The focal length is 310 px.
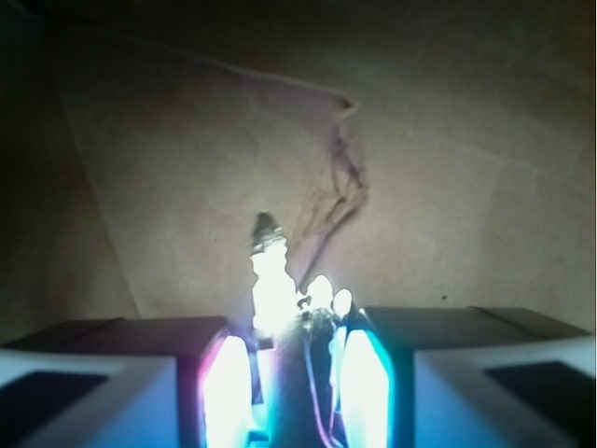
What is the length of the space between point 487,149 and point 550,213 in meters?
0.021

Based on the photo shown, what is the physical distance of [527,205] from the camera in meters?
0.066

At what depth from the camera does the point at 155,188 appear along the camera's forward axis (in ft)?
0.206

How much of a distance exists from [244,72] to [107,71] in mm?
32

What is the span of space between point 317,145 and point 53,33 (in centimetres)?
7.2

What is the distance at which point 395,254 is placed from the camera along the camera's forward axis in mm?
63

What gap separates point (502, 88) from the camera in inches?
2.61

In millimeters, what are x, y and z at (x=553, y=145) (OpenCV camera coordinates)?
(64, -20, 67)

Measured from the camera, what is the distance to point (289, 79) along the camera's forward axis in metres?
0.067

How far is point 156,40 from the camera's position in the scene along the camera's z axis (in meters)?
0.069

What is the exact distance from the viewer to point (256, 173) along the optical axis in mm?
64

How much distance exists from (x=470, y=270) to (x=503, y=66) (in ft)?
0.153

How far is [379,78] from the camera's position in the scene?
0.068 metres

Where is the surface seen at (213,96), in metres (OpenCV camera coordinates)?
(-0.015, -0.029, 0.066)

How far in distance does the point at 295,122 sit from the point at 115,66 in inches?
1.71

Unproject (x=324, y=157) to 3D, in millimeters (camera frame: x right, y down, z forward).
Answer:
(9, -15, 65)

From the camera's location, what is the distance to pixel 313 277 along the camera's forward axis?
0.204ft
